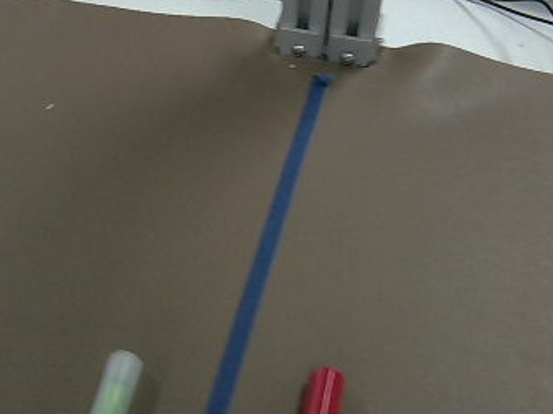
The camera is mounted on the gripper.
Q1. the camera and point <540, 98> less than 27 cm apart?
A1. No.

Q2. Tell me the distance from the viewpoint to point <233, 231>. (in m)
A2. 0.417 m.

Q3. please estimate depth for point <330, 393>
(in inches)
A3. Close to 13.6 in.

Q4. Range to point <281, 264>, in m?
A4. Estimated at 0.404 m.

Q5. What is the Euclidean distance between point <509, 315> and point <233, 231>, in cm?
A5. approx 14.8 cm

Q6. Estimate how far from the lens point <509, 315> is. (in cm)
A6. Depth: 38.7 cm.

